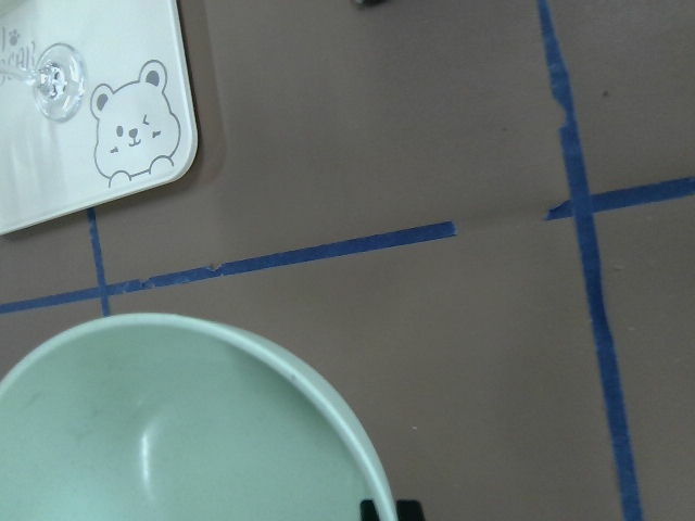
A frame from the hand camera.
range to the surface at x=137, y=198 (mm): 428
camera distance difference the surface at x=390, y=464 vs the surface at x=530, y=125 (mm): 49
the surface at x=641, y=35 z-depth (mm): 262
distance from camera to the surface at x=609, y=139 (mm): 271
